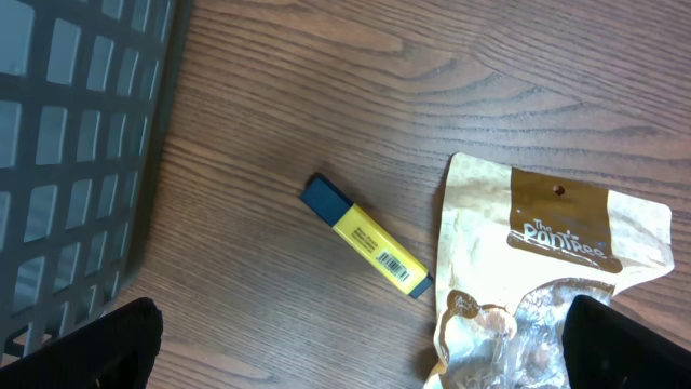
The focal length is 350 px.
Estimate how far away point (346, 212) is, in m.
0.251
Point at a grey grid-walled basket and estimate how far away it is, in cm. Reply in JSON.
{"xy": [90, 50], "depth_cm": 15.6}
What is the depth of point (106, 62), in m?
0.169
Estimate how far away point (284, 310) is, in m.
0.284
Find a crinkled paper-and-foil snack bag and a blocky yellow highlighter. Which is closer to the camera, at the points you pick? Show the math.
Crinkled paper-and-foil snack bag: pixel (551, 239), depth ≈ 22.4 cm
Blocky yellow highlighter: pixel (329, 203), depth ≈ 25.1 cm
Depths: 22.4 < 25.1
Answer: crinkled paper-and-foil snack bag
